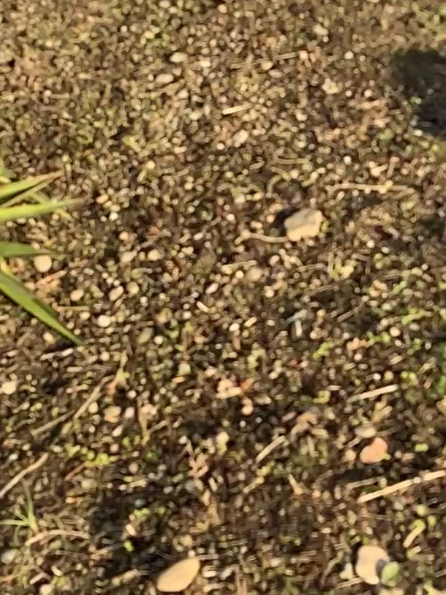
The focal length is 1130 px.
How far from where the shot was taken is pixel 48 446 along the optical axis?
6.28ft

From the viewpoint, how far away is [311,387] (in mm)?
1967

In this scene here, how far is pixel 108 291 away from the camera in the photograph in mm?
2252

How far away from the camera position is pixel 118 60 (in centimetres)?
321

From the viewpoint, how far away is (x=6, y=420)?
1.98 meters

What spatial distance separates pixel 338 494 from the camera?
1.75 metres

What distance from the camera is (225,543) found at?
169cm

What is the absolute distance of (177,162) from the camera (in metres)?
2.69

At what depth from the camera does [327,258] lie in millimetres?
2298

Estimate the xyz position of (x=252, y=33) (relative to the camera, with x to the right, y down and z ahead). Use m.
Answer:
(0.09, -0.79, 3.33)

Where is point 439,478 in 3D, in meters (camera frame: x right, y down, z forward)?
(0.34, 0.28, 1.77)
